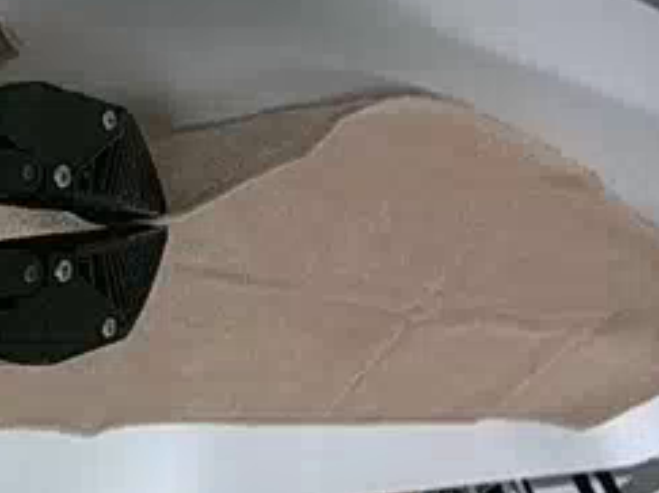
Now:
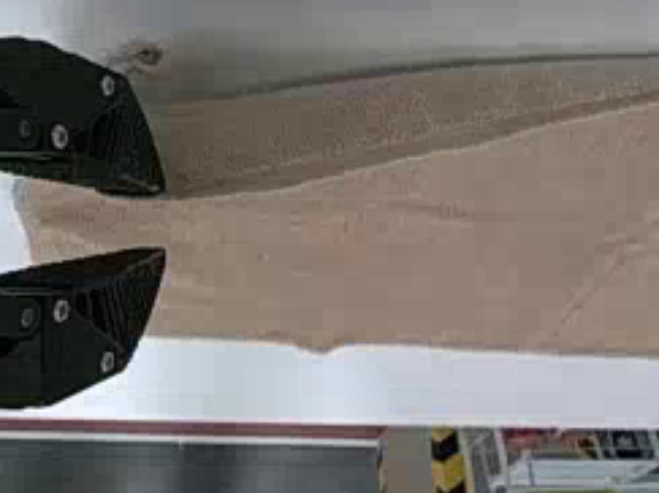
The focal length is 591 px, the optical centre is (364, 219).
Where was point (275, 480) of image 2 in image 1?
out of view
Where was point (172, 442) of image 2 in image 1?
out of view
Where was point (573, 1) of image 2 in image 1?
[304, 89]
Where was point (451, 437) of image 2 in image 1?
out of view
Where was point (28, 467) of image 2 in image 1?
out of view
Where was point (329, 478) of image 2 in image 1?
out of view
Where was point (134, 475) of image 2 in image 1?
out of view
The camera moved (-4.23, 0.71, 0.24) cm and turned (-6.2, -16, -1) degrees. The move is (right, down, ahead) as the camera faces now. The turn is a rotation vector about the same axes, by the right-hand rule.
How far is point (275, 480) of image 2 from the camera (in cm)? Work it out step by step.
Match in image 1: out of view, so can't triangulate
Depth by eye ≈ 361.4 cm
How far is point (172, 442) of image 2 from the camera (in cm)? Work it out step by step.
Match in image 1: out of view, so can't triangulate
Depth by eye ≈ 296.1 cm
